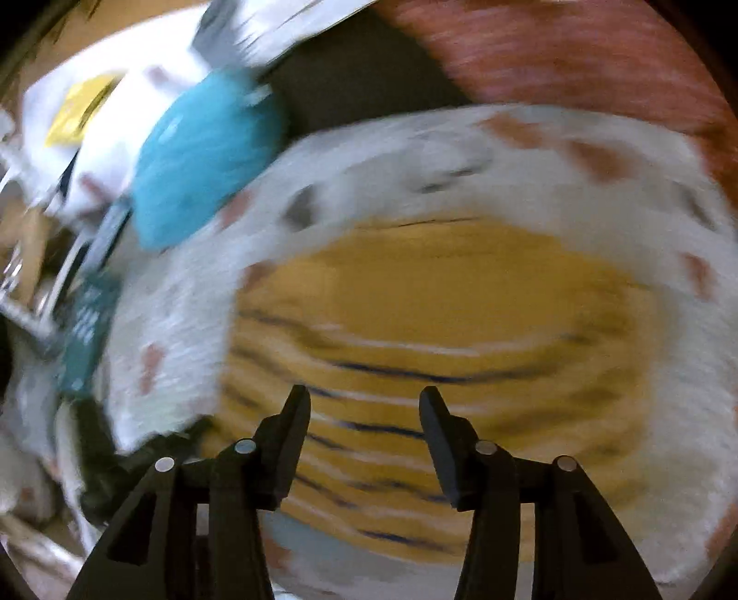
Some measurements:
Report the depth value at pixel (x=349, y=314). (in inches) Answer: Looks like 10.2 inches.
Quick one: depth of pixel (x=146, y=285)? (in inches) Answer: The depth is 19.4 inches.
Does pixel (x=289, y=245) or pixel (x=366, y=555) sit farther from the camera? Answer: Pixel (x=289, y=245), it's more distant.
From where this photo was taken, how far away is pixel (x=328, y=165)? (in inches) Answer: 15.7 inches.
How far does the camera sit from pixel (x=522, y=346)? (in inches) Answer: It's about 7.9 inches away.
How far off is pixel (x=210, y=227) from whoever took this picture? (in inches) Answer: Pixel (x=210, y=227) sits about 18.6 inches away.
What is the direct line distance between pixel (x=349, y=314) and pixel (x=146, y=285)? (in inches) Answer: Around 20.8 inches, point to point.
